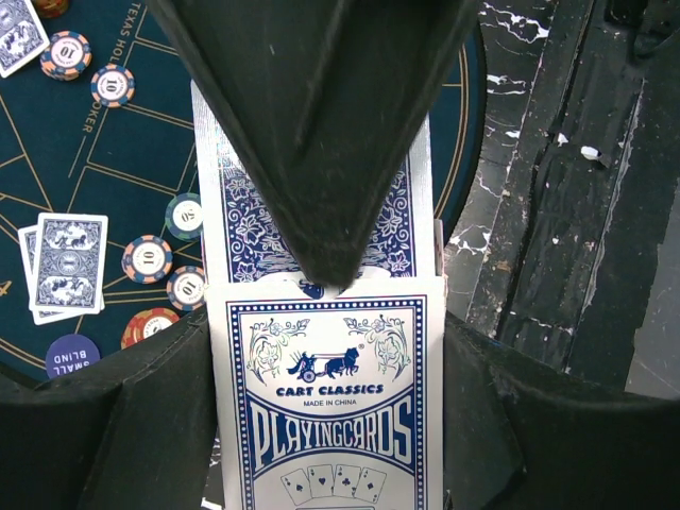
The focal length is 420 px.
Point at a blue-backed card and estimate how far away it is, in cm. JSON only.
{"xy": [71, 239], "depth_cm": 37.1}
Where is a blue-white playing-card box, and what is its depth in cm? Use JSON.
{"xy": [329, 377], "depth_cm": 11.4}
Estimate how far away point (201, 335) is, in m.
0.107
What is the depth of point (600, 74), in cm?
39.6
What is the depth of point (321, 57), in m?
0.084
